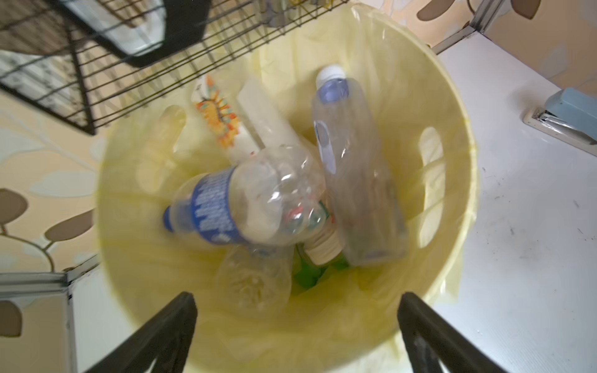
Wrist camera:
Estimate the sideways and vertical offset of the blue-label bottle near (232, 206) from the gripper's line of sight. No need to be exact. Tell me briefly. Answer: Just 4 cm left and 1 cm up.
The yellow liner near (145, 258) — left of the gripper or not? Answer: yep
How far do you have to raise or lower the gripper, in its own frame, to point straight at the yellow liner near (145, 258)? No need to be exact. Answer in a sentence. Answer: It's 3 cm down.
